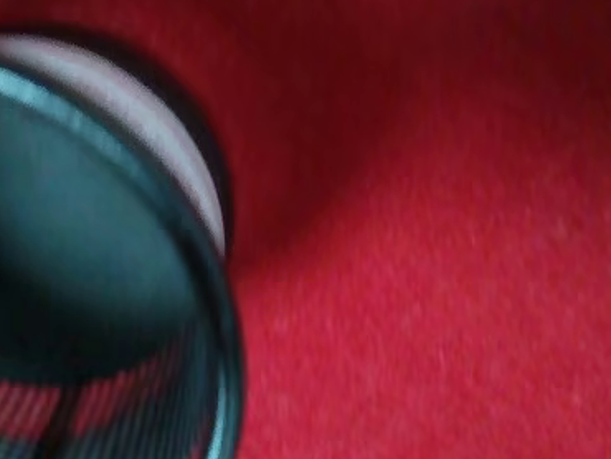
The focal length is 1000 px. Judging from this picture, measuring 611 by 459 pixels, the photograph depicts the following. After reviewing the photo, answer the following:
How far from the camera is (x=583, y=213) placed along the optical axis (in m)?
0.23

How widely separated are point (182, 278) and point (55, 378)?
0.04 metres

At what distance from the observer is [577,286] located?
0.778 ft

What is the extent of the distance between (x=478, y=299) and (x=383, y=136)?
0.147 feet

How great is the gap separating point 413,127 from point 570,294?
0.05m

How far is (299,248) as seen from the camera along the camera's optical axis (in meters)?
0.23

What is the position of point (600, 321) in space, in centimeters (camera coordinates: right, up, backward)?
(6.9, -2.1, -23.9)

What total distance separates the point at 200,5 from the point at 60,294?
0.239 feet

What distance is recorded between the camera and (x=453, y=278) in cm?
23.6

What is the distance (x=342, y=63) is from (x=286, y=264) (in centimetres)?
4.8

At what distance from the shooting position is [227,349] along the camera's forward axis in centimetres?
14.1

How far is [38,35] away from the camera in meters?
0.22

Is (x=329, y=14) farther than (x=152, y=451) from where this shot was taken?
Yes

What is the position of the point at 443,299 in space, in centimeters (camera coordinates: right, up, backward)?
(3.2, -1.6, -23.7)

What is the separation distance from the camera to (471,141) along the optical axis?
0.751 ft

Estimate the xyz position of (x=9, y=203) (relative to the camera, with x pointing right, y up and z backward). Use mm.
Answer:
(-67, 6, -224)

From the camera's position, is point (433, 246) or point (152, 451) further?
point (433, 246)

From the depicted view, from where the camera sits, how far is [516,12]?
0.22 metres

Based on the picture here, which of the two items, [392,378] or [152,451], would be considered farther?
[392,378]

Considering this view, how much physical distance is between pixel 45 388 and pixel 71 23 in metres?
0.08

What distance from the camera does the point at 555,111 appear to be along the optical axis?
0.748ft
